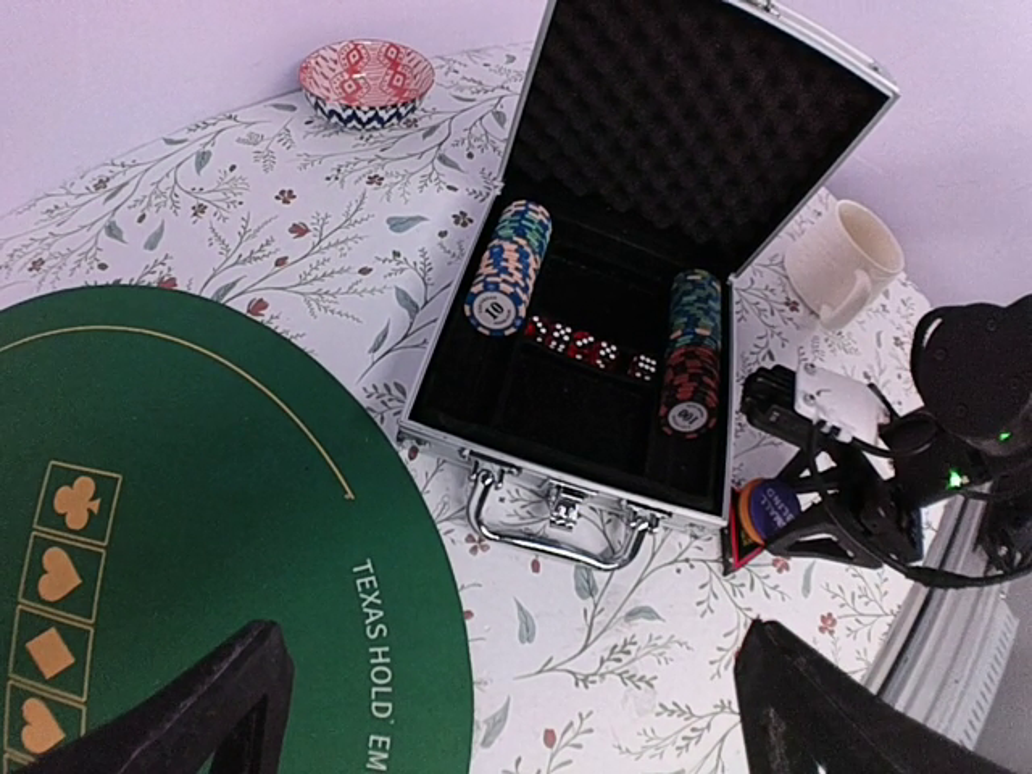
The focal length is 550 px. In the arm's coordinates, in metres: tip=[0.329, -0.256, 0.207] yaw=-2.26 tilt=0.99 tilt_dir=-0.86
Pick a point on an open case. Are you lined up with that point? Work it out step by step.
Open case: pixel (565, 478)
Where the gripper would land if it went straight down: (419, 663)
Error right in the picture ≈ 0.072 m
Error up in the picture ≈ 0.101 m
Picture right, in the arm's axes = (cos(yaw), sin(yaw)) = (cos(-2.26), sin(-2.26)) = (-0.636, -0.772)
Picture up, in the arm's axes = (-sin(yaw), cos(yaw)) = (0.772, -0.636)
Move = error right · picture right + error up · picture up = 0.072 · (-0.636, -0.772) + 0.101 · (0.772, -0.636) = (0.032, -0.120) m
Goal = tip + move = (0.329, -0.256) + (0.032, -0.120) = (0.361, -0.376) m
Length of the move = √(0.032² + (-0.120)²) = 0.124 m
Lined up (within 0.02 m)? 0.124 ≥ 0.02, so no
